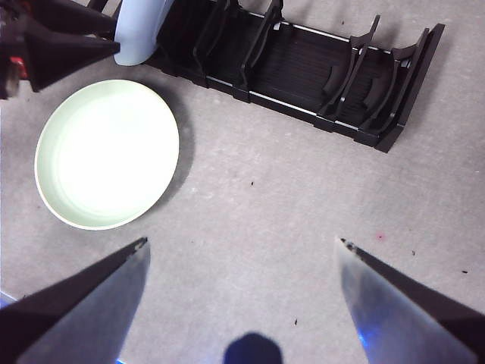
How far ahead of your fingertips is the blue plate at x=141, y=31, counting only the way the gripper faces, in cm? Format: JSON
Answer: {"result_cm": 25.5}
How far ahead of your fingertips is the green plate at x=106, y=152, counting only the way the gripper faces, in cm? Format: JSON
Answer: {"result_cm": 33.3}
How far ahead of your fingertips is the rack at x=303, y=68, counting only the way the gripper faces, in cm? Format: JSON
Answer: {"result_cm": 34.1}
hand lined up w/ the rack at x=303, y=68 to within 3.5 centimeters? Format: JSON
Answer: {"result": false}
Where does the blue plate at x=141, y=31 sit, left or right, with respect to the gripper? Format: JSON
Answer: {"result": "left"}
